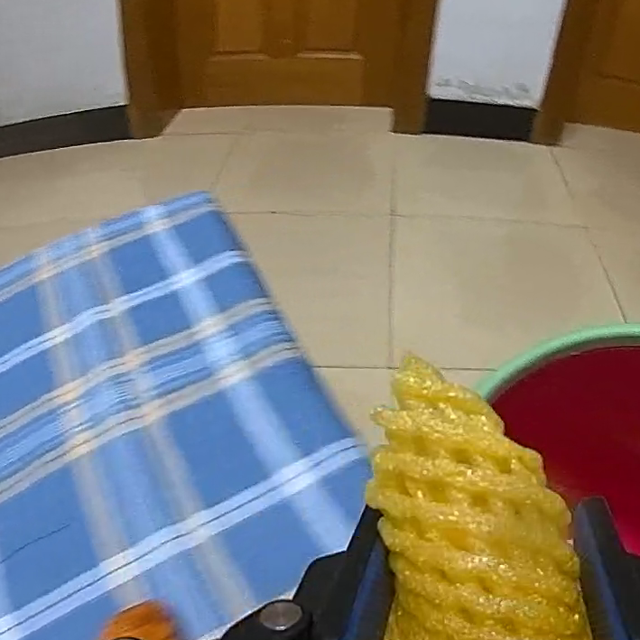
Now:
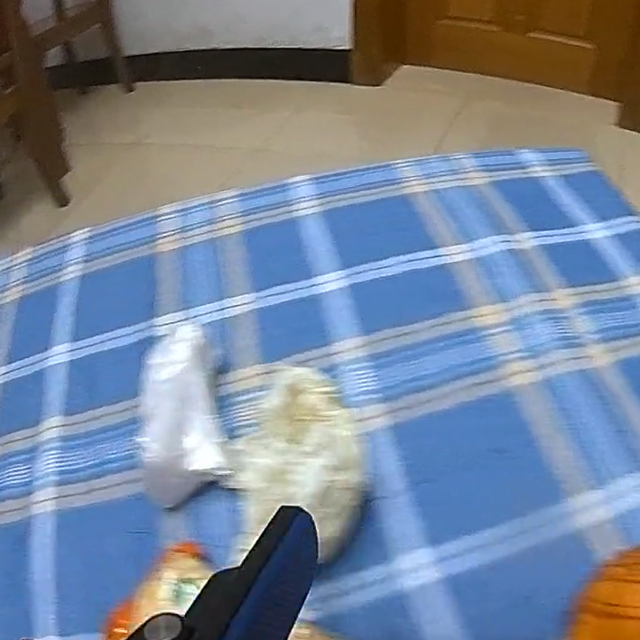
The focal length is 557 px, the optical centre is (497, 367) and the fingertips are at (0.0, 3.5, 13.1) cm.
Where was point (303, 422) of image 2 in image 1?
out of view
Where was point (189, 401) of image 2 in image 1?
out of view
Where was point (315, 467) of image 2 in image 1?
out of view
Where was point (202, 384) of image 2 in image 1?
out of view
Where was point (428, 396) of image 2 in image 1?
[16, 479]
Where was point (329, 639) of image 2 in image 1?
out of view
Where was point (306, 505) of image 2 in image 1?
out of view
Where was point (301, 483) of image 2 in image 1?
out of view
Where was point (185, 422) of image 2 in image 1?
out of view
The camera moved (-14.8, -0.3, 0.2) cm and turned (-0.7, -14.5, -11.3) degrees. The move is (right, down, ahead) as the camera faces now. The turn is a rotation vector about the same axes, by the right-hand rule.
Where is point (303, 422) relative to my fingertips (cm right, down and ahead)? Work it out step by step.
Same point in image 1: out of view, so can't triangulate
Depth by eye ≈ 16.9 cm
Right of the camera ≈ -6.2 cm
Down from the camera ≈ 1.7 cm
Offset = (right, down, depth) − fingertips = (-6.2, 1.7, 16.9) − (0.0, 3.5, 13.1) = (-6.2, -1.8, 3.8) cm
Between the fingers? no
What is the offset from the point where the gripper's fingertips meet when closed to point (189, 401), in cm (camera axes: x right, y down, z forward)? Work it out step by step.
Same point in image 1: out of view, so can't triangulate
Depth by eye ≈ 18.7 cm
Right of the camera ≈ -11.7 cm
Down from the camera ≈ 1.3 cm
Offset = (right, down, depth) − fingertips = (-11.7, 1.3, 18.7) − (0.0, 3.5, 13.1) = (-11.7, -2.2, 5.6) cm
Between the fingers? no
